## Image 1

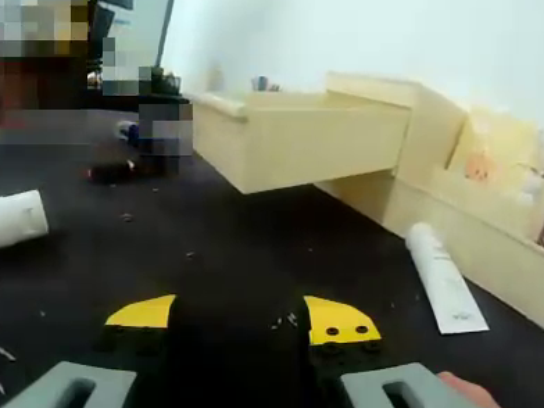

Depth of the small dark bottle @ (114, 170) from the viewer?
0.247 m
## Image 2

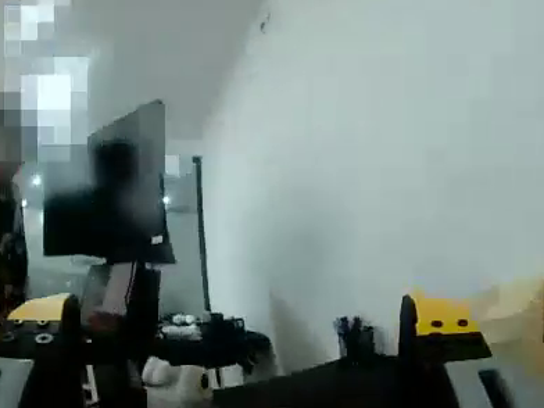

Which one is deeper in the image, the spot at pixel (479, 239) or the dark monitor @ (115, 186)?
the dark monitor @ (115, 186)
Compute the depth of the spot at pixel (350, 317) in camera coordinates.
0.825 m
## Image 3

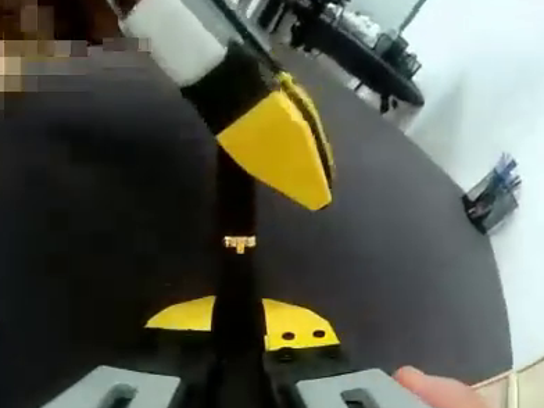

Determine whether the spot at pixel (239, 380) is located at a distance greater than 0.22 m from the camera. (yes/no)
no
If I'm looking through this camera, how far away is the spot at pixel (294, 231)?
0.214 m
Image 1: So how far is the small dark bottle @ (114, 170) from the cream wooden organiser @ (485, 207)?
0.369 m
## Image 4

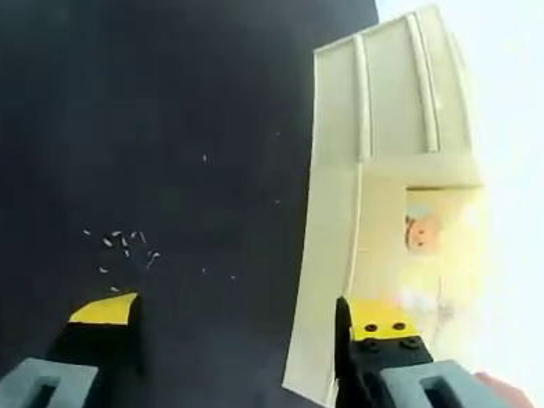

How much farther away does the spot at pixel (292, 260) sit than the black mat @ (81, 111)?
0.121 m
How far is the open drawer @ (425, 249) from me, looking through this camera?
0.274 m
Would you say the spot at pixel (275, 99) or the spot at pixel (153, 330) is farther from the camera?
the spot at pixel (275, 99)
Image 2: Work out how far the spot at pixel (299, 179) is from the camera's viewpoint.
1.102 m
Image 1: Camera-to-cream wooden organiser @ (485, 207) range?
0.243 m
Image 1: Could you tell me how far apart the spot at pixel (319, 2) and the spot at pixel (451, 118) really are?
0.530 m
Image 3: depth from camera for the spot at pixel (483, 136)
0.636 m
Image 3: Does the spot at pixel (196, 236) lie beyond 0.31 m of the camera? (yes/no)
no
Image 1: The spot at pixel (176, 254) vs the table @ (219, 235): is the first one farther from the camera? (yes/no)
no
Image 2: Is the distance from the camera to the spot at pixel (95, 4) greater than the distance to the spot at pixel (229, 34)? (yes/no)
no
